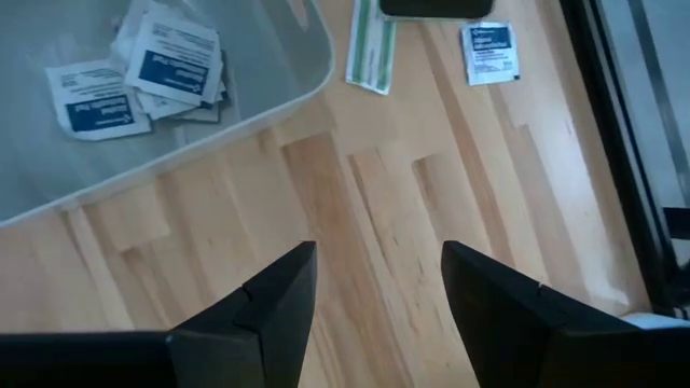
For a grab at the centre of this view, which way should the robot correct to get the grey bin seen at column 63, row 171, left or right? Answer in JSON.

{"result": "left"}

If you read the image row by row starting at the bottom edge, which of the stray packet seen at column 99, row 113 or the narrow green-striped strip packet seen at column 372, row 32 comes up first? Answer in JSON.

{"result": "the stray packet"}

